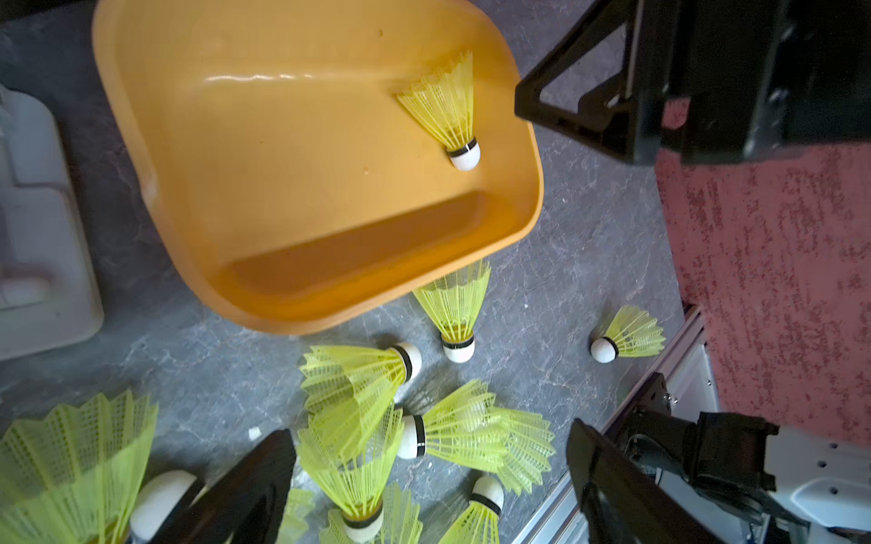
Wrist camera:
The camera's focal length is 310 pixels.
finger alignment to the shallow orange-yellow plastic storage box near (313,206) (centimeters; use signs: + is right and down) = (-8, -3)
lateral correction for the shuttlecock near (633,337) = right
end effector to the shuttlecock near (633,337) axial (centimeters) = 23
gripper approach offset of the shallow orange-yellow plastic storage box near (313,206) (centimeters) = 14
